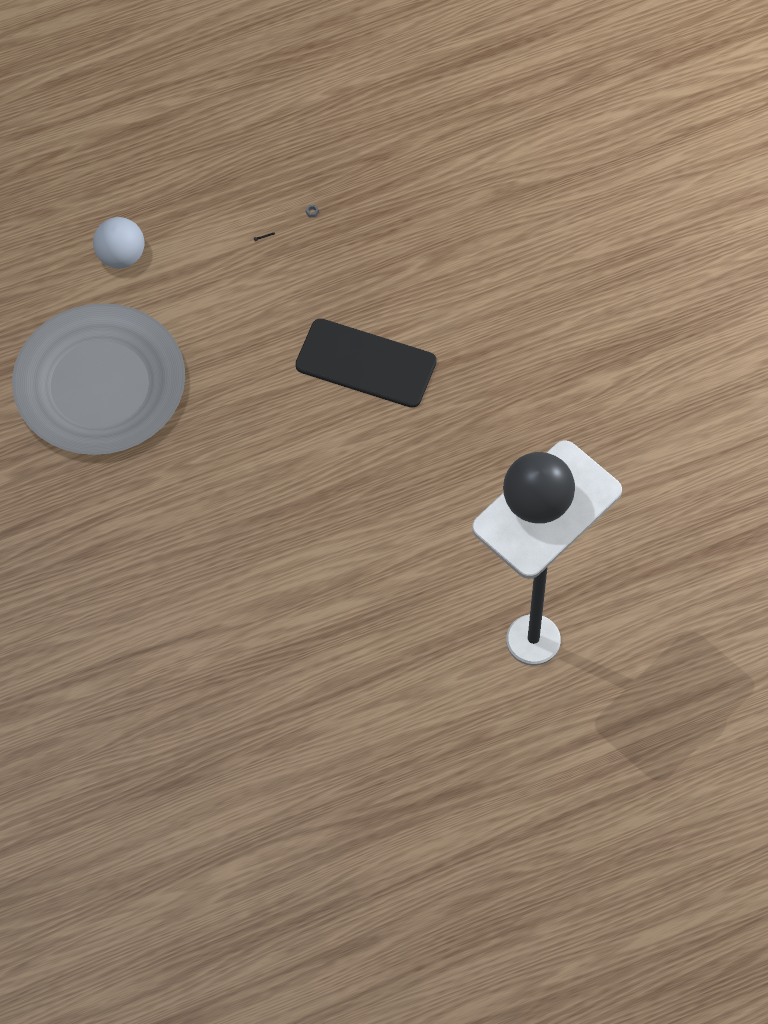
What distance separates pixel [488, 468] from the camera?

It's roughly 2.93 metres from the lens.

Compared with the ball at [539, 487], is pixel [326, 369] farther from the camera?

yes

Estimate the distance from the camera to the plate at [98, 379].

That's 2.98 metres.

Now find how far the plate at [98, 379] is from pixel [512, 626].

approx 0.54 metres

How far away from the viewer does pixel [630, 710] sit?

2.81 metres or so.

